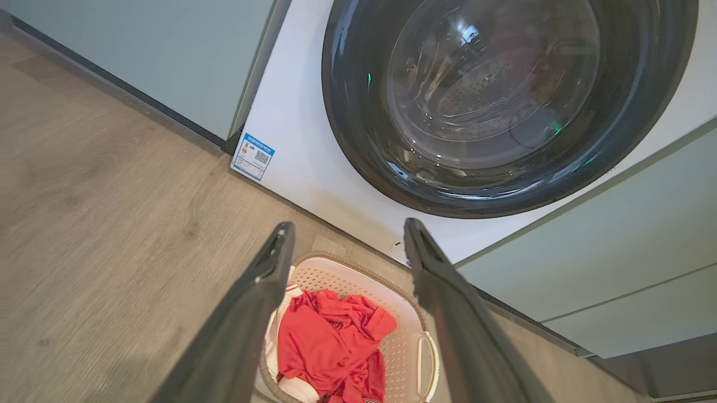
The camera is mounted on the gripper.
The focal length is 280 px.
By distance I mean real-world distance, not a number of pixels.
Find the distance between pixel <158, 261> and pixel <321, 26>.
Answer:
The 3D distance between pixel <158, 261> and pixel <321, 26> comes to 47.9 centimetres.
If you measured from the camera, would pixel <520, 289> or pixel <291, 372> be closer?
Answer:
Between pixel <520, 289> and pixel <291, 372>, the one closer to the camera is pixel <291, 372>.
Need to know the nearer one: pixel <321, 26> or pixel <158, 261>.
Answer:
Measured from the camera, the closer of pixel <321, 26> and pixel <158, 261> is pixel <321, 26>.
